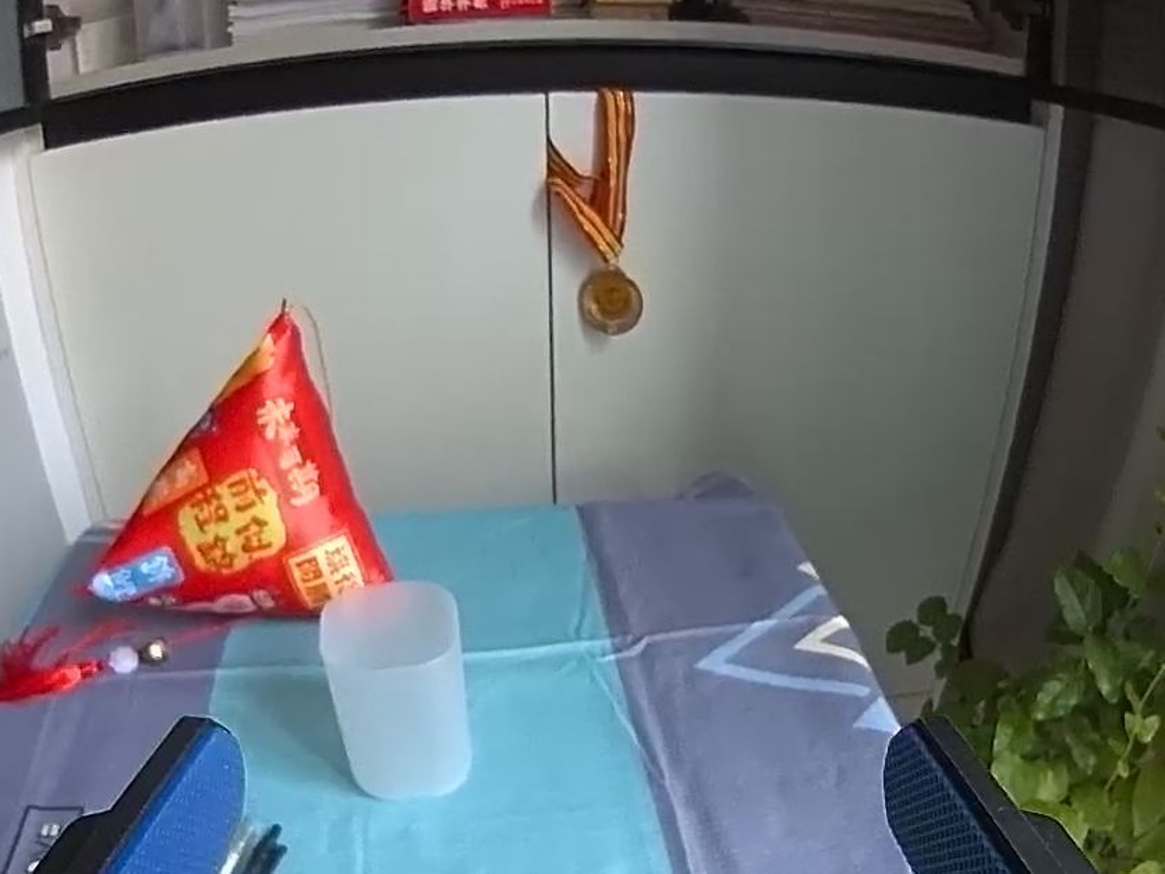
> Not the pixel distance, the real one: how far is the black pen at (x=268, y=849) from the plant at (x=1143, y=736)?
23.6 inches
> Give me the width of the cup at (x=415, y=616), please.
2.5 inches
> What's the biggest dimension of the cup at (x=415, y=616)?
4.4 inches
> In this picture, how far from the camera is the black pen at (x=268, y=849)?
15.3 inches
